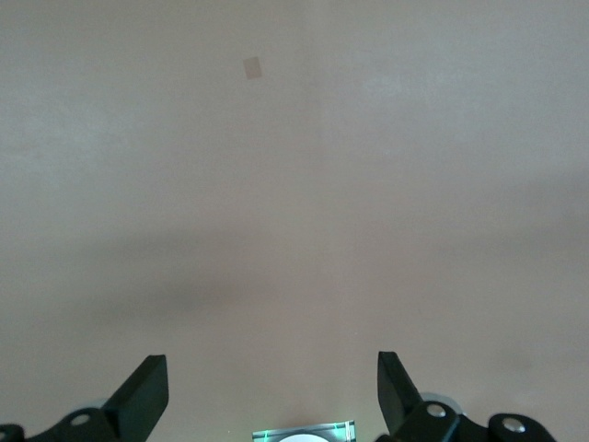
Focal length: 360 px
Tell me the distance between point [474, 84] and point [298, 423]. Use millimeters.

Close to 663 mm.

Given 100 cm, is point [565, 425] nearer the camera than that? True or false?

true

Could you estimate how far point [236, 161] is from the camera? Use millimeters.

Maybe 557 mm.

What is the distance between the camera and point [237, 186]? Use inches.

The camera is 22 in from point [237, 186].

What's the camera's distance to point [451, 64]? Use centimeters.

Looks like 54 cm.

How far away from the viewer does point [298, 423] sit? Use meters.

Looks like 0.67 m.

